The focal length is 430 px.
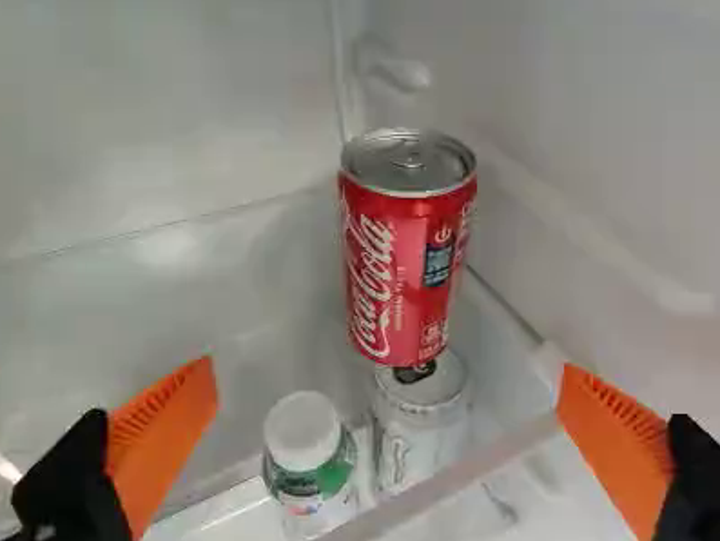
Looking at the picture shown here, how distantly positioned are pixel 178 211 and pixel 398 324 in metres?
0.215

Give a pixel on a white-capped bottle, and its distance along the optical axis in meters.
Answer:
(309, 458), 0.228 meters

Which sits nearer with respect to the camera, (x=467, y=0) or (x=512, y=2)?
(x=512, y=2)

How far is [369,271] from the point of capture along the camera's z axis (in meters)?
0.179

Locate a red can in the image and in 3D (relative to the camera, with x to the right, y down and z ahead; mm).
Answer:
(408, 255), at (20, -6, 167)

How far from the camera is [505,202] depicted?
0.221m

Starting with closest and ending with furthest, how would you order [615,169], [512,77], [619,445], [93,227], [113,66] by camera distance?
[619,445], [615,169], [512,77], [113,66], [93,227]

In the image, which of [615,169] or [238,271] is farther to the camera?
[238,271]

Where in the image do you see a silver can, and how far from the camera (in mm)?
(423, 422), 225 mm

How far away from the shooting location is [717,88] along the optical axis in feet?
0.389

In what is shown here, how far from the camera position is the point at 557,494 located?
26.2 centimetres

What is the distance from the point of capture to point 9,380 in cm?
33.3

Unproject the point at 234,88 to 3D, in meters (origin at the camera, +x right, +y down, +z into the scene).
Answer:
(-0.085, -0.125, 0.308)

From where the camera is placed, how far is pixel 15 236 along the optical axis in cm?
29.8

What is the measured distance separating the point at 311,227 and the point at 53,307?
19.7 centimetres

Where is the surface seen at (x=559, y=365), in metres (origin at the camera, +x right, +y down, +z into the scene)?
(0.102, 0.049, 0.211)

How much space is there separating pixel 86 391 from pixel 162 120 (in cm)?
22.4

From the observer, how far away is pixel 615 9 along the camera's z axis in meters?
0.139

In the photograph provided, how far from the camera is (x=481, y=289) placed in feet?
0.846

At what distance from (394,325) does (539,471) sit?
164 millimetres
